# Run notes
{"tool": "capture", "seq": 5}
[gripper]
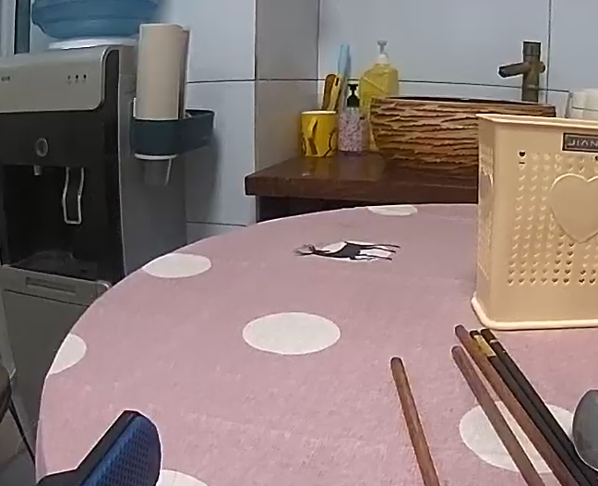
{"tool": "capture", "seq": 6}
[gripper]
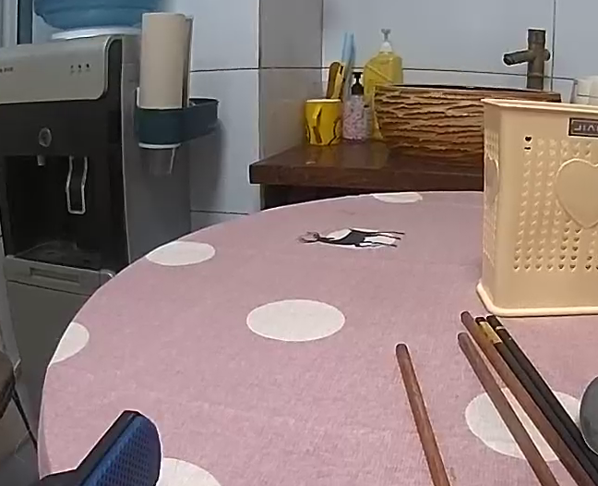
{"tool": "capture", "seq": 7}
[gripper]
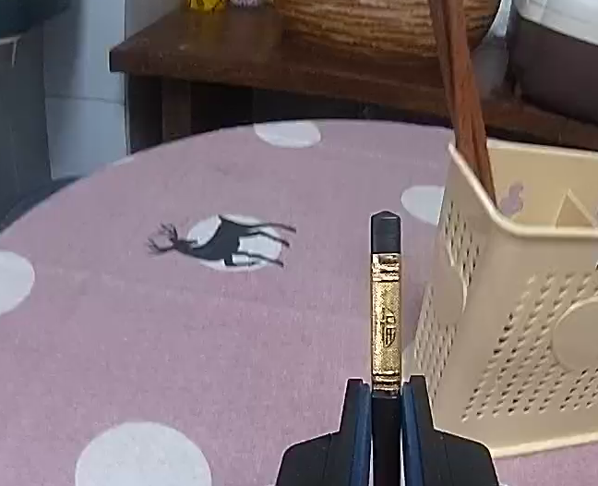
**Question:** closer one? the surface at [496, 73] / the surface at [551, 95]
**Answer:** surface at [551, 95]

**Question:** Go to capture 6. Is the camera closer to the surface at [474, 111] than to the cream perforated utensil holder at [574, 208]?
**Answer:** No.

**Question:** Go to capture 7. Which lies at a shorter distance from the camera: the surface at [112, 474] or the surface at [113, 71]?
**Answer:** surface at [112, 474]

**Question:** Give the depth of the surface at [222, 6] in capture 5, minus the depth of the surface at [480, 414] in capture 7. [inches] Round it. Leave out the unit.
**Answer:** 32

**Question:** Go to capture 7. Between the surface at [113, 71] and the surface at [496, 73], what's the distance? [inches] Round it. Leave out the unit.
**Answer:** 24

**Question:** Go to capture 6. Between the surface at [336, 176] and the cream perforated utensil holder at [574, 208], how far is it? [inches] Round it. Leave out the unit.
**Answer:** 27

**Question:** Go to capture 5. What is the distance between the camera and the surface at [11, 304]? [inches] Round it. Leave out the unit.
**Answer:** 42

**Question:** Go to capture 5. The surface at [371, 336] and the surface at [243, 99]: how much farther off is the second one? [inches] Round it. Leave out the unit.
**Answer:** 28

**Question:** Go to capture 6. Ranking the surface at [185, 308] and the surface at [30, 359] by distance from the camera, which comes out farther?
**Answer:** surface at [30, 359]

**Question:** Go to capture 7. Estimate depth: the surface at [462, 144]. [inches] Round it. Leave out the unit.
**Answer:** 9

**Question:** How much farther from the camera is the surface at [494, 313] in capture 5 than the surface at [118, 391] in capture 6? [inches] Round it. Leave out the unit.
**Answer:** 3

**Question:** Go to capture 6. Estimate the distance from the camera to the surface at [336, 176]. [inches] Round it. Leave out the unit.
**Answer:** 40

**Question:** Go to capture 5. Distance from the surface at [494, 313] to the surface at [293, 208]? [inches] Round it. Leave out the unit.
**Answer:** 28

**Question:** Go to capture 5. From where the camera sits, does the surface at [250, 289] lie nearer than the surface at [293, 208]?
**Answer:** Yes.

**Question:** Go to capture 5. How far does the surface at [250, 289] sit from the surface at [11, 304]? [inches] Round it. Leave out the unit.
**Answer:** 32

